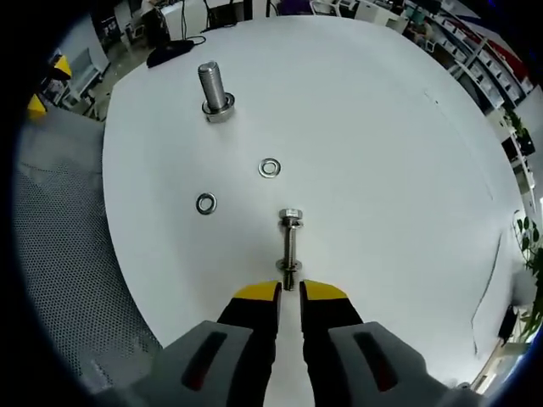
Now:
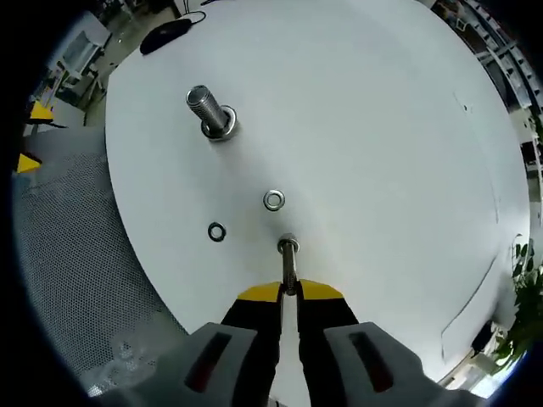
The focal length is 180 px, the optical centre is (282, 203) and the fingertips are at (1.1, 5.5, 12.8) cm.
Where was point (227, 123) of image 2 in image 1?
[227, 102]
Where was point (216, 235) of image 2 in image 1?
[205, 207]
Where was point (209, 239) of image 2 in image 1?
[198, 212]
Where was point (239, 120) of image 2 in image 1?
[235, 107]
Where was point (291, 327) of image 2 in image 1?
[291, 327]
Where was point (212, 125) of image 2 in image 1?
[213, 102]
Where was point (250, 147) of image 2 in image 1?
[245, 126]
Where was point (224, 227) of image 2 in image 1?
[214, 198]
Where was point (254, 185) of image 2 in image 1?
[248, 156]
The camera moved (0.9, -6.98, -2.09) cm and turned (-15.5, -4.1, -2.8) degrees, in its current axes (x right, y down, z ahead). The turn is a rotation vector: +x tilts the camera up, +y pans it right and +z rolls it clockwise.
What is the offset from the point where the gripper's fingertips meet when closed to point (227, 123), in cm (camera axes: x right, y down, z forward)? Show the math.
Match in image 1: (227, 102)
Lens distortion: too large to triangulate
Estimated depth ~ 15.1 cm
Right of the camera ~ -5.1 cm
Down from the camera ~ -7.5 cm
From the fingertips = (right, down, depth) - fingertips = (-5.1, -7.5, 15.1) - (1.1, 5.5, 12.8) = (-6.2, -13.0, 2.3) cm
Between the fingers? no
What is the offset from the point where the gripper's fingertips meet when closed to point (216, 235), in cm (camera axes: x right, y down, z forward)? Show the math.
Match in image 1: (205, 207)
Lens distortion: small
With the camera's turn undone = (205, 207) rotated by (15.5, 4.1, 2.8) degrees = (219, 154)
Shift in y = 154 - 235 = -81 px
Pixels from centre = 154 - 203 = -49 px
Depth = (focal length * move down - pixels from centre * move ahead) / shift = (180 * (-6.98) - (-49) * (-2.09)) / (-81) = (-1256.4 - 102.41) / (-81) = -1358.81 / (-81) = 16.8 cm
Right of the camera ~ -6.5 cm
Down from the camera ~ 3.2 cm
From the fingertips = (right, down, depth) - fingertips = (-6.5, 3.2, 16.8) - (1.1, 5.5, 12.8) = (-7.6, -2.3, 4.0) cm
Between the fingers? no
